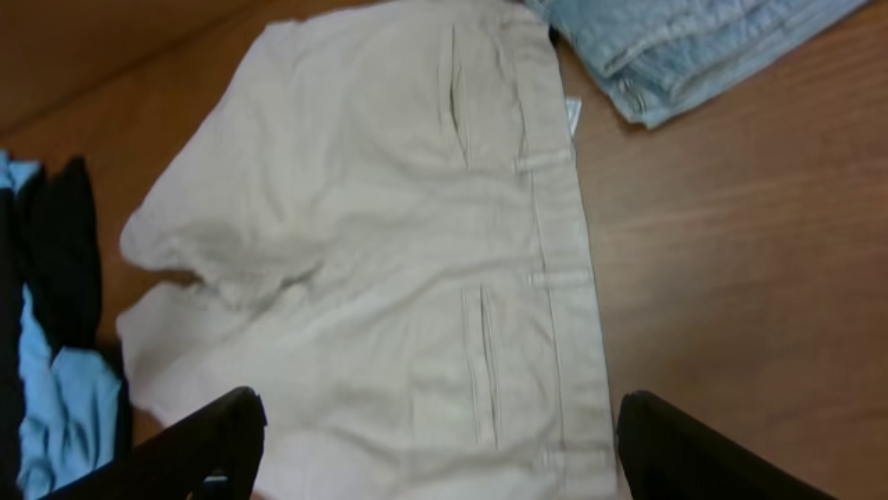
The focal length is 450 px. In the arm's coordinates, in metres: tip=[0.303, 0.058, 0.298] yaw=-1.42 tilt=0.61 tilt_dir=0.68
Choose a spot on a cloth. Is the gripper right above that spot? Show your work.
Cloth: pixel (365, 206)
Where the gripper would land: (563, 321)
Offset right in the image ≈ -0.196 m
Offset up in the image ≈ 0.112 m
Image right, in the arm's axes = (cos(yaw), sin(yaw)) = (cos(-1.42), sin(-1.42)) = (0.150, -0.989)
Image up, in the arm's axes = (-sin(yaw), cos(yaw)) = (0.989, 0.150)
Move = offset right · image right + offset up · image up = -0.196 · (0.150, -0.989) + 0.112 · (0.989, 0.150) = (0.081, 0.211) m
Target = tip + move = (0.303, 0.058) + (0.081, 0.211) = (0.384, 0.269) m
Distance to move = √(0.081² + 0.211²) = 0.226 m
Lined up (within 0.02 m)? 0.226 ≥ 0.02, so no
